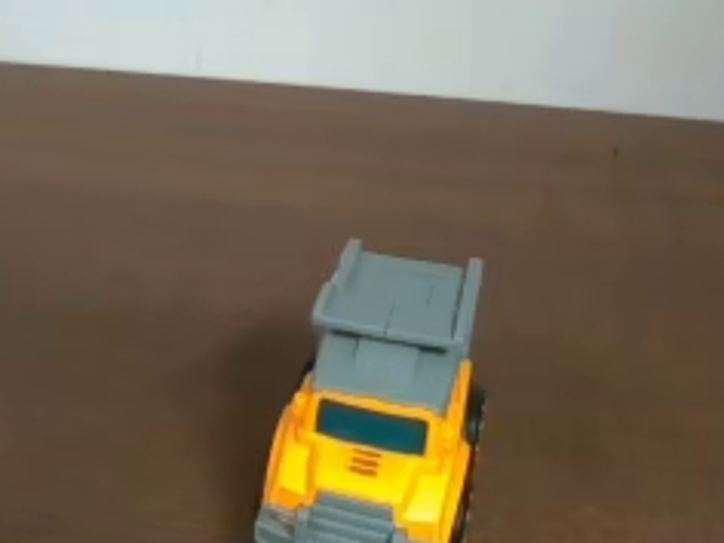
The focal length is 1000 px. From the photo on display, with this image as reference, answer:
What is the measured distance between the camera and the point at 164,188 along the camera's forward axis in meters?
0.50

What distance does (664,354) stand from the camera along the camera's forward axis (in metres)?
0.42

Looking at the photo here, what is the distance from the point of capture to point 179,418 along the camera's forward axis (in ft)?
1.18

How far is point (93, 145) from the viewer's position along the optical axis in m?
0.53

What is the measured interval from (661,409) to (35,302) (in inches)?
9.95

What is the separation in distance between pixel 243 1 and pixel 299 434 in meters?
0.37

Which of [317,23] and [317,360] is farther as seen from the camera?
[317,23]

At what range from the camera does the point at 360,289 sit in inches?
12.89

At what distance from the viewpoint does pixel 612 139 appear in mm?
586

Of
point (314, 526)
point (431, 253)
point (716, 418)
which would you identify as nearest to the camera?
point (314, 526)

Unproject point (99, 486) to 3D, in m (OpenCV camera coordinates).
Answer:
(-0.089, 0.072, 0.327)

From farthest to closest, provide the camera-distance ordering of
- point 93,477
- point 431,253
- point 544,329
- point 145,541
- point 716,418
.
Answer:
point 431,253 → point 544,329 → point 716,418 → point 93,477 → point 145,541

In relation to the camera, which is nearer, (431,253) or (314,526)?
(314,526)

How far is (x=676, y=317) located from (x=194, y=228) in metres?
0.22

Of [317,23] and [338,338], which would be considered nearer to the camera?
[338,338]

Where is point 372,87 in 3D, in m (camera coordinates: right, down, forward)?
(0.005, -0.114, 0.621)

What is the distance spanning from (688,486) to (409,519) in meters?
0.12

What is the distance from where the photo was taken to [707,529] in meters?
0.34

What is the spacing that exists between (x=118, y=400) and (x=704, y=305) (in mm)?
255

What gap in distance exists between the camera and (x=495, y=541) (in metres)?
0.33

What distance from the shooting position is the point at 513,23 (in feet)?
1.96

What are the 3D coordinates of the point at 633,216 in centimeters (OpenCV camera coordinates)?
(13.2, -2.7, 51.2)

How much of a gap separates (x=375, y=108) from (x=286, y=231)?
0.495 ft
